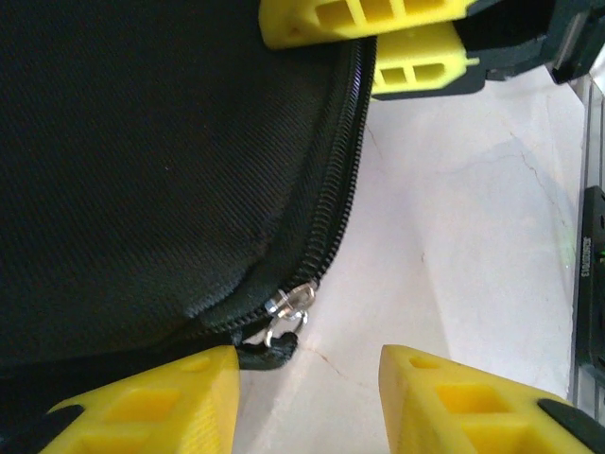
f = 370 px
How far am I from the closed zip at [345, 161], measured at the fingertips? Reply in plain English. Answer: About 0.054 m from the closed zip at [345, 161].
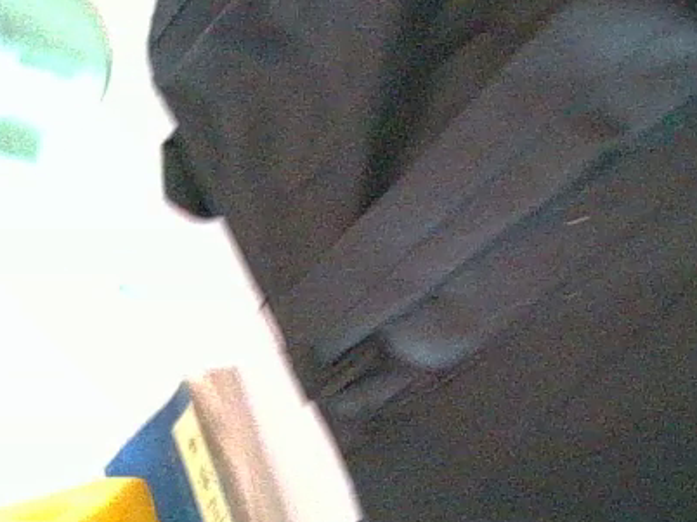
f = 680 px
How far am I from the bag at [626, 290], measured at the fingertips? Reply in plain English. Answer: About 0.140 m from the bag at [626, 290].
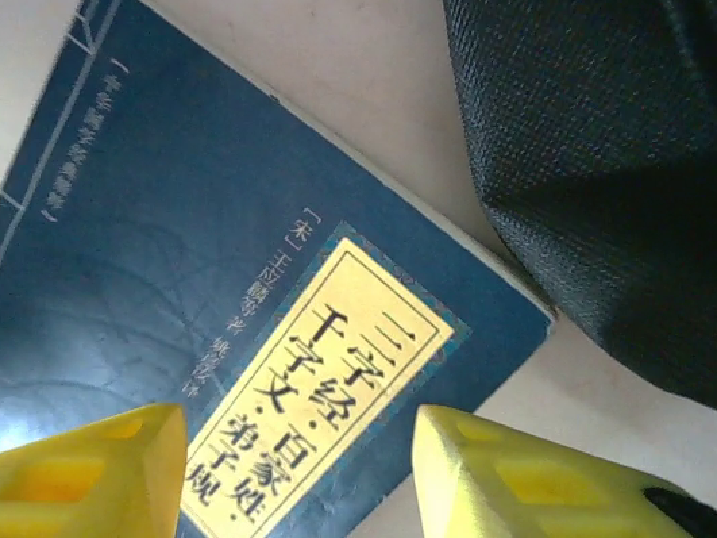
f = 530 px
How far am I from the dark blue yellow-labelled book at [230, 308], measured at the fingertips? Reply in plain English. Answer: About 0.043 m from the dark blue yellow-labelled book at [230, 308].
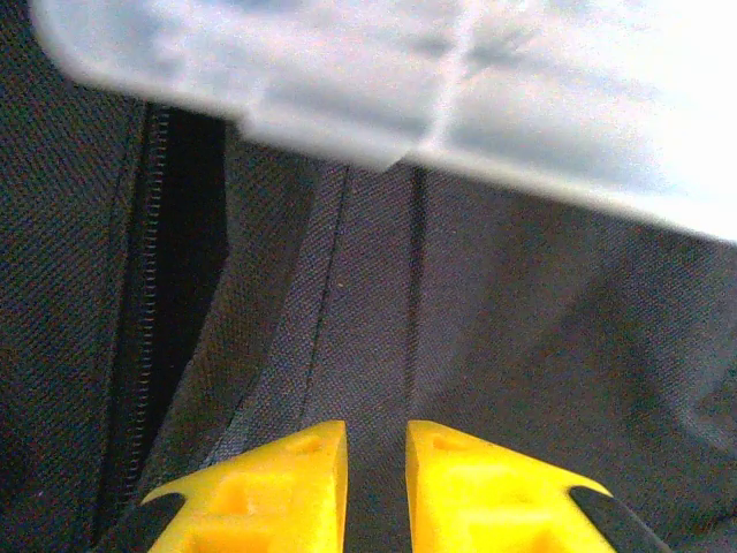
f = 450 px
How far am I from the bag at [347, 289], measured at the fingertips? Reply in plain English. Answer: About 0.046 m from the bag at [347, 289].
